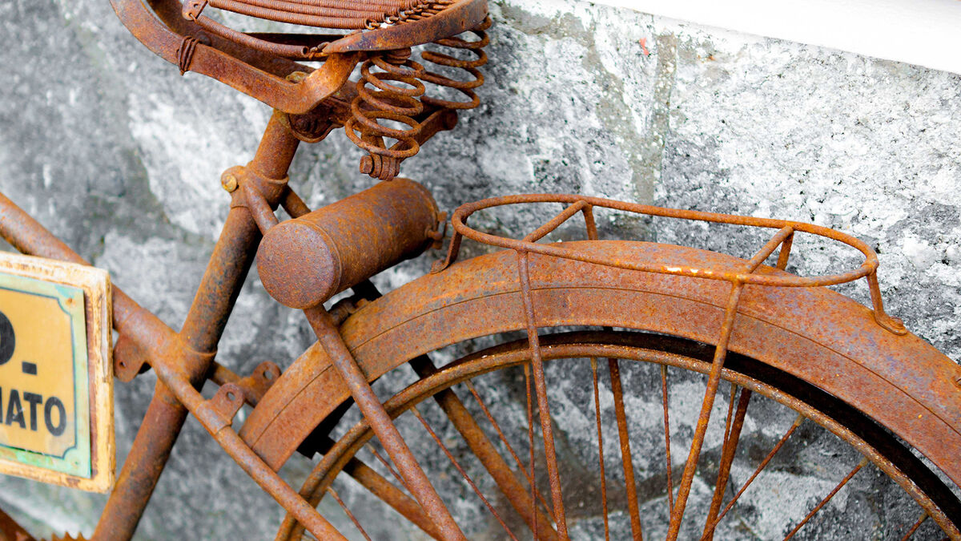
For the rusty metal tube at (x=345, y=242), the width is 6.7 cm.
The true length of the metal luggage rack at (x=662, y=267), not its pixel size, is 35.8 cm.
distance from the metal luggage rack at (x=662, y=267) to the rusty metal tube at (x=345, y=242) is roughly 26.0 cm
